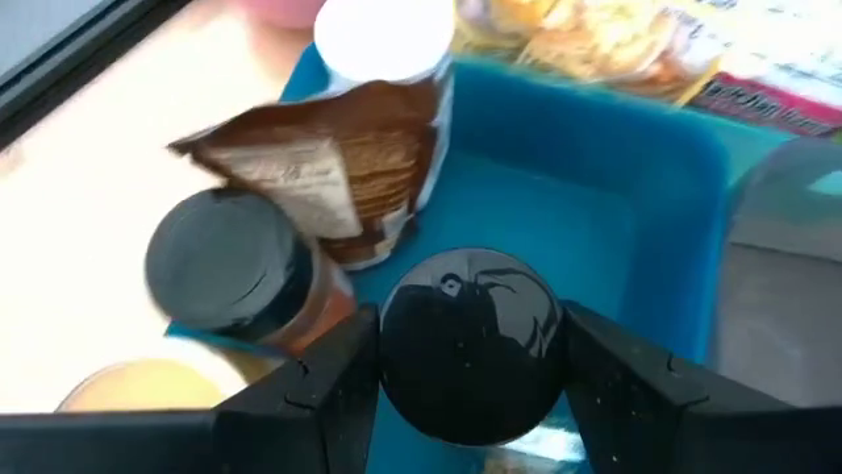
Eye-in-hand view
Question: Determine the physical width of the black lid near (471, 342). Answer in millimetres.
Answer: 38

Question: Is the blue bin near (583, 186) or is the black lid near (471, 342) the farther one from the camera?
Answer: blue bin

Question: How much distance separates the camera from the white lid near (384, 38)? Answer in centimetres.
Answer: 13.5

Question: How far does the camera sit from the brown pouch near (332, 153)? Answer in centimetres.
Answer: 13.3

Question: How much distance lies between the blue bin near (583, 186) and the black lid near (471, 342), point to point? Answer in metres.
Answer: 0.170

